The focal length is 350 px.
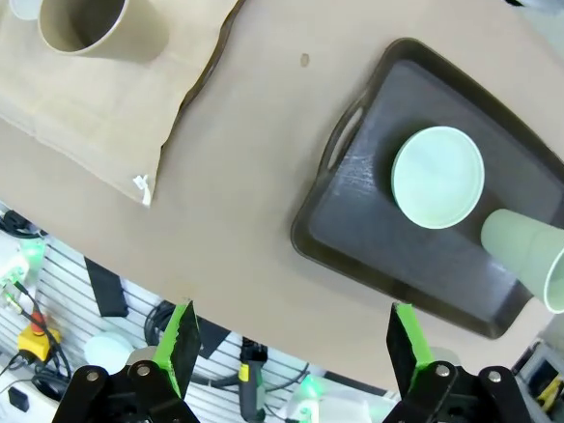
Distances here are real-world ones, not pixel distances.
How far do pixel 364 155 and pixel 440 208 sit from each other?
109 mm

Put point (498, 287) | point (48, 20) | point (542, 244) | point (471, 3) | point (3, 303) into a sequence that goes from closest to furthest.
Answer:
point (48, 20), point (542, 244), point (471, 3), point (498, 287), point (3, 303)

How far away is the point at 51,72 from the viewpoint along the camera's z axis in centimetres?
35.6

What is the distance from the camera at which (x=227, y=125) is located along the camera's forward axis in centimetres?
39.3

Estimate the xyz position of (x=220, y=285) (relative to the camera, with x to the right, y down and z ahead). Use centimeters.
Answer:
(-8.0, 9.6, 44.7)

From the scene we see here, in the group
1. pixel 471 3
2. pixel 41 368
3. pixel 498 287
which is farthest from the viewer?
pixel 41 368

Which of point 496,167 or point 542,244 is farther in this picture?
point 496,167

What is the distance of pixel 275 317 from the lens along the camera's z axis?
0.462m

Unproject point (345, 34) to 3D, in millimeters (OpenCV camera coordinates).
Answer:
(72, -205, 366)

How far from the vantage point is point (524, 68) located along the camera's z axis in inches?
14.61

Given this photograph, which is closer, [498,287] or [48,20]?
[48,20]

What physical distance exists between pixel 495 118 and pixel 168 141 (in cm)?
41.4

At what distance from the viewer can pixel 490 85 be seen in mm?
379

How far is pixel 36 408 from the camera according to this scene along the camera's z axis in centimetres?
61.9

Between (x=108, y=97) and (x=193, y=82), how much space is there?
10.6cm

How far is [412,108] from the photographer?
15.27 inches

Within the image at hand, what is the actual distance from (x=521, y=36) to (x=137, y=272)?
62.1 cm

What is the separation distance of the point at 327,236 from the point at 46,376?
0.698 meters

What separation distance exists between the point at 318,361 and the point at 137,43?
466 mm

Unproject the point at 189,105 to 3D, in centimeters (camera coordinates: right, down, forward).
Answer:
(-10.8, -12.3, 38.6)

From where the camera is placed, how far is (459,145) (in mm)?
355

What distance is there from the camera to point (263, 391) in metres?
0.634

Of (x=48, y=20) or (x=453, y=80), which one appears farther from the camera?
(x=453, y=80)
